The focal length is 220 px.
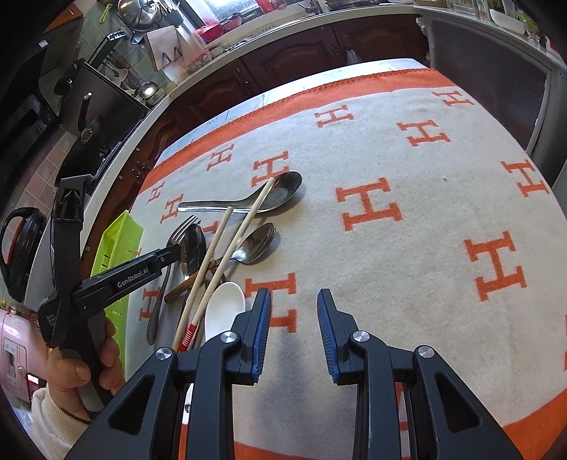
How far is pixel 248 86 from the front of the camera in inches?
27.32

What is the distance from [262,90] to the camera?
0.71 meters

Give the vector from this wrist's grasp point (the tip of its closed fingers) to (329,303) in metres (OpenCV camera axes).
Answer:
(0.017, -0.006, -0.024)

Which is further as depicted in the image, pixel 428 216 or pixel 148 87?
pixel 148 87

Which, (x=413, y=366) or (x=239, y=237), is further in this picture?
(x=239, y=237)

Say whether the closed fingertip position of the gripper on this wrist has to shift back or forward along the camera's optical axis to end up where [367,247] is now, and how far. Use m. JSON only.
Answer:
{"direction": "forward", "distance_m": 0.019}

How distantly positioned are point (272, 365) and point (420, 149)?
8.81 inches

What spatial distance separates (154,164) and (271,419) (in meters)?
0.79

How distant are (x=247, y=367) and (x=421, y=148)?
0.22 metres

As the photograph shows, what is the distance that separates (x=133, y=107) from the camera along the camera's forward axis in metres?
0.59

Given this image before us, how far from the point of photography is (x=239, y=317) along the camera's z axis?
0.316 ft

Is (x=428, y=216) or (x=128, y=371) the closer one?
(x=428, y=216)

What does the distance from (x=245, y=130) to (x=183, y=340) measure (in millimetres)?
310

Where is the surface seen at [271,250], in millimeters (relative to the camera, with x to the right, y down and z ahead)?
(-19, 6, 181)

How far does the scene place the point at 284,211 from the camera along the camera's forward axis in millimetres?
194

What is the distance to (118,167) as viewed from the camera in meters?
0.45

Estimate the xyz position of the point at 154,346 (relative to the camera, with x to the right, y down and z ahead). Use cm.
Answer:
(-15.6, 11.7, 18.7)

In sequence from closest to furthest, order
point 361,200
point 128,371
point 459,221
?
1. point 459,221
2. point 361,200
3. point 128,371

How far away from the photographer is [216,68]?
602mm

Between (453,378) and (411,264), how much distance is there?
9.1 centimetres

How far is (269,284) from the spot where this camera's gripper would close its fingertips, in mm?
43

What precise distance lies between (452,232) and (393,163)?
83 mm

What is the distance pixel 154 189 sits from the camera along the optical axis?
37.0 cm

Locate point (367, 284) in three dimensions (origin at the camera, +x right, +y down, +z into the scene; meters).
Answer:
(0.049, 0.028, 0.137)

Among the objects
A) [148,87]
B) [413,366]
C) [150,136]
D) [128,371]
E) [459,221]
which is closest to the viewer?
[413,366]

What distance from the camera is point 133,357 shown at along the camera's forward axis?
0.638ft

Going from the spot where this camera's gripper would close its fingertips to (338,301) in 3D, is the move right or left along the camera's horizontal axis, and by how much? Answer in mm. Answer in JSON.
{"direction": "right", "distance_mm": 29}
